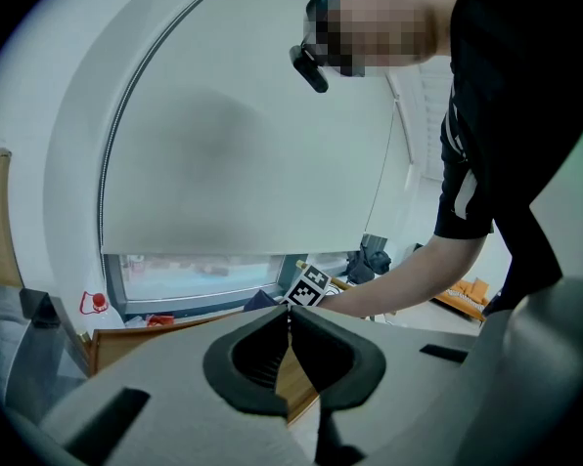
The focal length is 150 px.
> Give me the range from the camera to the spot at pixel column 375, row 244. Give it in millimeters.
I'd estimate 2242 mm.
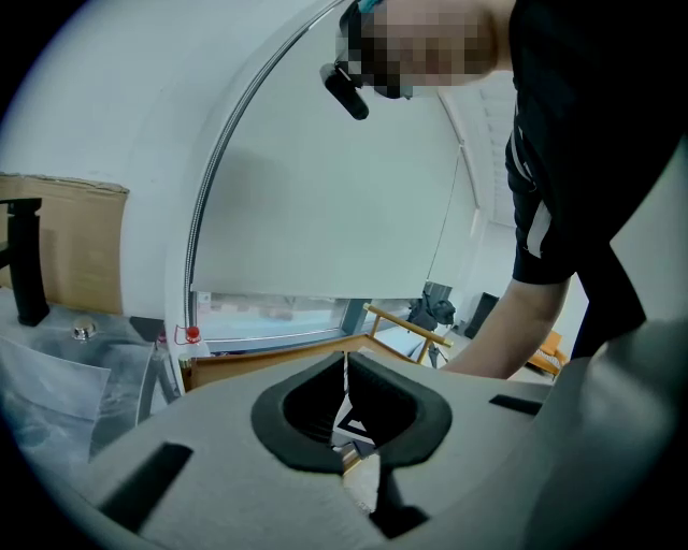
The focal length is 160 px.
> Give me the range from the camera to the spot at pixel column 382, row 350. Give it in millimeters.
I'd estimate 625 mm.
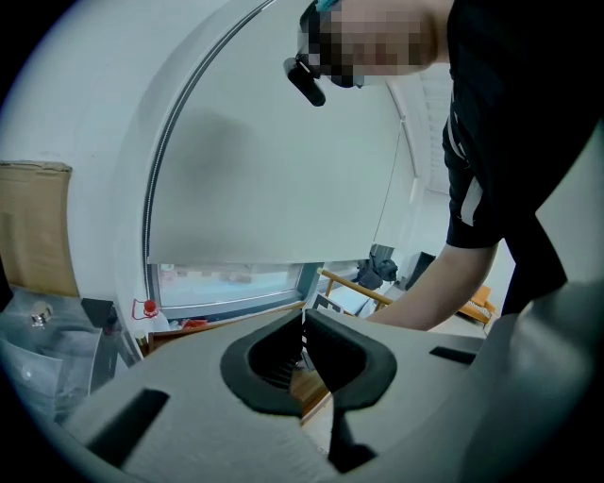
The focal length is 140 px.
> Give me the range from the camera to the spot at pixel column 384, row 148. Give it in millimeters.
I'd estimate 1112 mm.
